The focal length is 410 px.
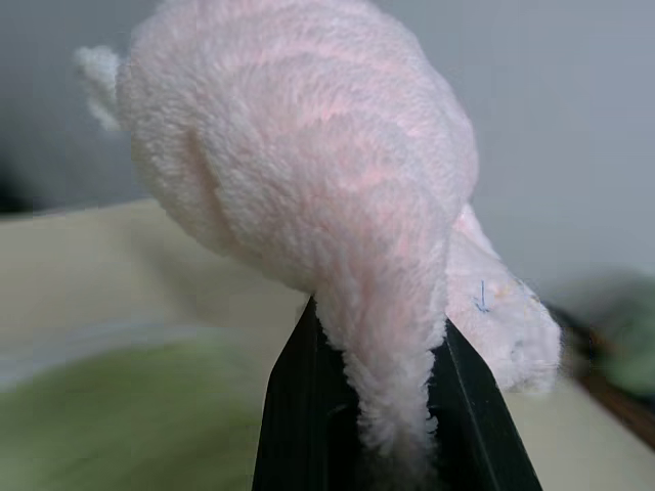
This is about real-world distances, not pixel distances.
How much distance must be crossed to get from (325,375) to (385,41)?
3.02 inches

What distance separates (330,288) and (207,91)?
1.67 inches

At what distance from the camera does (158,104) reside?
3.01 inches

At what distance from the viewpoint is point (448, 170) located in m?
0.095

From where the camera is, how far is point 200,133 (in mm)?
73

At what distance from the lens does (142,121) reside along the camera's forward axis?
0.078 metres

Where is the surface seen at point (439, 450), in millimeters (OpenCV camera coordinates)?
(16, 30, 59)

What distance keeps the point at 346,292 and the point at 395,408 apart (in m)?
0.018

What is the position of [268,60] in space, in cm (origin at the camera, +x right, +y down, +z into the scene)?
(-1.1, -3.4, 7.4)

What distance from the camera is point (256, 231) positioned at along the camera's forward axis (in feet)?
0.229

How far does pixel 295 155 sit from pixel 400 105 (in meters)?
0.032

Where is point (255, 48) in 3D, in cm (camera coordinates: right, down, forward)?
(-1.4, -3.7, 7.5)

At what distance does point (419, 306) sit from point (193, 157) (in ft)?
0.163

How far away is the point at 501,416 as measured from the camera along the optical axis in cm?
6.0

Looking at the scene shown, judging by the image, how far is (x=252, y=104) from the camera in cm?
7.0

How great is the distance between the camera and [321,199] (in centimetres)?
6.2

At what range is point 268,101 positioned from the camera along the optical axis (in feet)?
0.228

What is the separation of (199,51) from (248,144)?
0.024 m
